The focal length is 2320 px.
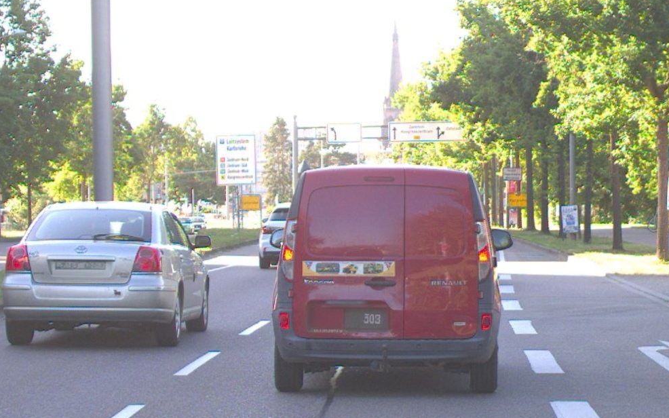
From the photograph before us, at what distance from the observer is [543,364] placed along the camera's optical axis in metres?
21.3

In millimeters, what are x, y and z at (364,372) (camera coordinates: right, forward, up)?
(227, 17879, -1246)

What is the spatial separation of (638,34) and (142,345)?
24839 millimetres

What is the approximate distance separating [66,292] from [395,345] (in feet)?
19.7

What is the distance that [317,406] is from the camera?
17.1 metres

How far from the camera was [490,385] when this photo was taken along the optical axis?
17420 millimetres

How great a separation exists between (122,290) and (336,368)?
220 inches

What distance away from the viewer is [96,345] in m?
24.2

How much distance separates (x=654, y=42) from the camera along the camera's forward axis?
46417mm

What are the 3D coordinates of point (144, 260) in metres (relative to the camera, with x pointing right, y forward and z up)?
(-1.82, 22.33, -0.49)

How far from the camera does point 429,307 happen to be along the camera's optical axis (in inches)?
672

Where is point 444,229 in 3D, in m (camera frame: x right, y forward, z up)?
(0.81, 17.10, -0.15)

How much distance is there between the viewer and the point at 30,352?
22.9 metres

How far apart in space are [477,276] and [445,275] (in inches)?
9.7

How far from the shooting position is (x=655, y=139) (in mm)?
50705

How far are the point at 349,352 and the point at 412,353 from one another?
463 millimetres

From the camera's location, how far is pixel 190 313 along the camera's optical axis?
2330cm
